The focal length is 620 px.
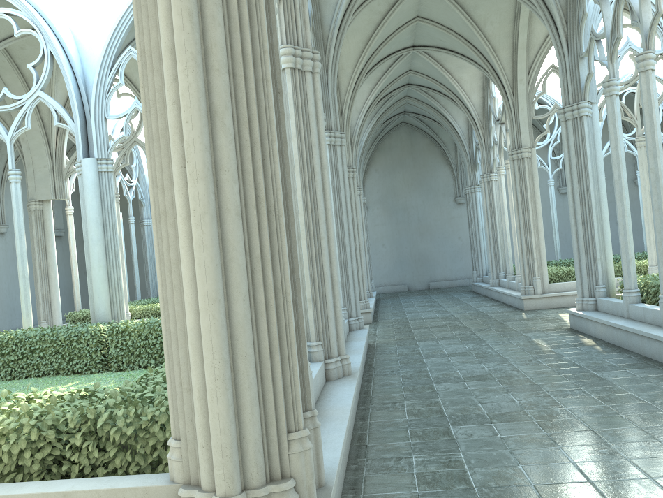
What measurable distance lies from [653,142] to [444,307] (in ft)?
34.6

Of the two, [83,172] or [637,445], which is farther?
[83,172]

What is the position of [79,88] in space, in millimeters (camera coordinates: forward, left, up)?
(12187, 4957, 3162)

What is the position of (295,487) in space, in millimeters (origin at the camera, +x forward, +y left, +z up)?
(3133, 183, -1214)

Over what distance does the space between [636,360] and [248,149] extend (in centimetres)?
693

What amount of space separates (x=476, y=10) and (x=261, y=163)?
13265mm

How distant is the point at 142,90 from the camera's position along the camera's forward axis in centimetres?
329

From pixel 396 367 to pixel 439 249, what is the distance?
19870 millimetres

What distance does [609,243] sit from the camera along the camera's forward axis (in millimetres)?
11182

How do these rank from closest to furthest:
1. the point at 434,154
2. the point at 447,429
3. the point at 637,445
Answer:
the point at 637,445 < the point at 447,429 < the point at 434,154

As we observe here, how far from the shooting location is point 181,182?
10.0ft

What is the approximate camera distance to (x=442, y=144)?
2799 cm

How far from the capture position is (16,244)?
1223 cm

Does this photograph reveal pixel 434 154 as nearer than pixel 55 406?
No

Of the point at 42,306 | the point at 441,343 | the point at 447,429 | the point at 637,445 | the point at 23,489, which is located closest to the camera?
the point at 23,489

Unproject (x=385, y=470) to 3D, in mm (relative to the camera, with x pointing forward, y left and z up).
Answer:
(4808, -421, -1725)

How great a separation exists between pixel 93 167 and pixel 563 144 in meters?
8.82

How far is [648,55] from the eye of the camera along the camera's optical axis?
328 inches

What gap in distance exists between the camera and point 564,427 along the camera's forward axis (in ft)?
18.0

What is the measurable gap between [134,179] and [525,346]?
18018mm

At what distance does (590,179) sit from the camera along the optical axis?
11.0m

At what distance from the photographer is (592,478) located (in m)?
4.26

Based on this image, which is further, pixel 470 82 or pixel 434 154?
pixel 434 154
